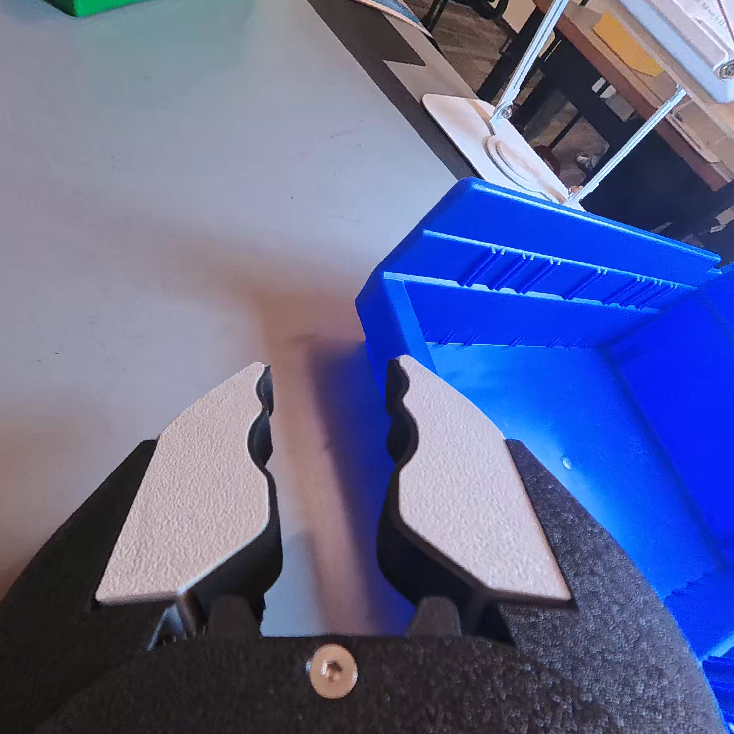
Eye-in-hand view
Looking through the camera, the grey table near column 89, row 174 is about 8.0 inches away.
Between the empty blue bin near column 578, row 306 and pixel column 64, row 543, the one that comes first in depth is pixel column 64, row 543.
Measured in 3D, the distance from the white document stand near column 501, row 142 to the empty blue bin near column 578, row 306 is 11.5 inches.
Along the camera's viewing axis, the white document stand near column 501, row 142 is 19.1 inches out.
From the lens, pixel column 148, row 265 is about 7.7 inches away.
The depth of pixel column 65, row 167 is 7.8 inches.
